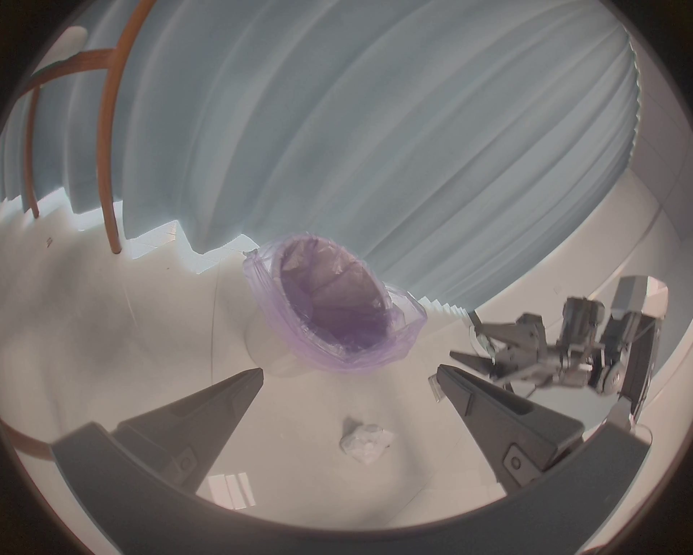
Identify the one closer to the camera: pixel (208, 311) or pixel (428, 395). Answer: Pixel (208, 311)
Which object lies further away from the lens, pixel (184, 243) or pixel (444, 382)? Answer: Pixel (184, 243)
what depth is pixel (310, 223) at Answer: 48.4 cm
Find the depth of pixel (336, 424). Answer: 38.2 cm
